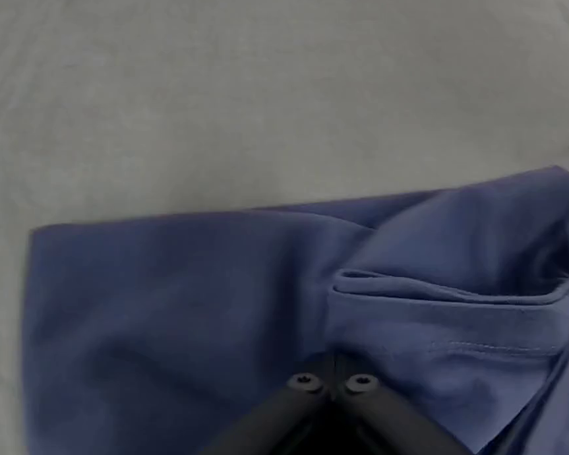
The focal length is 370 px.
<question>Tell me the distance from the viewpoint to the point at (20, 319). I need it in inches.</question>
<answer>4.7 inches</answer>
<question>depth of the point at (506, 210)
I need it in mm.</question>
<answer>140 millimeters</answer>
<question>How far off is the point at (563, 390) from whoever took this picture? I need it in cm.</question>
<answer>11.0 centimeters</answer>
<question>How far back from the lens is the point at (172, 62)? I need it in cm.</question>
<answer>18.8 centimeters</answer>
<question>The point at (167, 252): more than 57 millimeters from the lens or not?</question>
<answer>yes</answer>
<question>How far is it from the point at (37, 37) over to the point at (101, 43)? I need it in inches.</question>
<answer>2.2 inches</answer>
